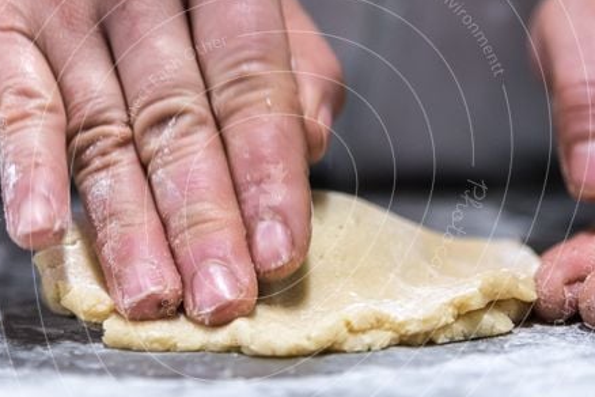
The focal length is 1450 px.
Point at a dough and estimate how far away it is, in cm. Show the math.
Location: (332, 290)
Opposite edges: (46, 302), (531, 278)
Apparent span = sqrt((531 - 46)^2 + (302 - 278)^2) = 486 px
Real span ≈ 16.0 cm
Depth = focal length * real span / apparent span = 1450 * 16.0 / 486 = 47.7 cm
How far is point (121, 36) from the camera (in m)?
0.489
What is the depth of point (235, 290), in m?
0.463
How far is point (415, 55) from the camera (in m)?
0.558
